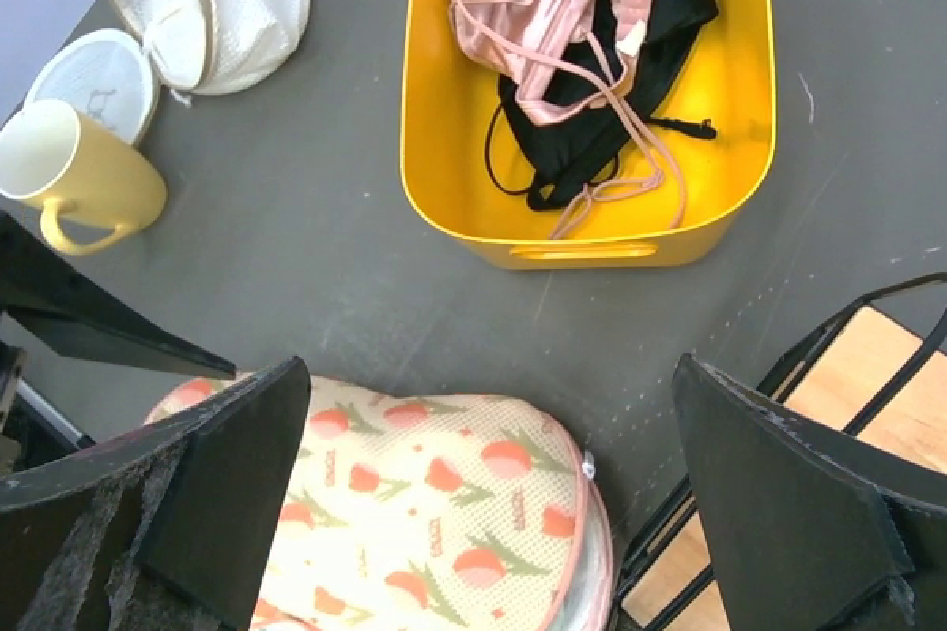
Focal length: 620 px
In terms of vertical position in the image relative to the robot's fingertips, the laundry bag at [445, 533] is further down.
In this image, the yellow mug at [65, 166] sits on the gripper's left.
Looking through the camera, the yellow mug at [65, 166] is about 443 mm away.
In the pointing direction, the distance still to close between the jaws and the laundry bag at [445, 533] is 43 mm.
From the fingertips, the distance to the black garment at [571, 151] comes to 314 mm.
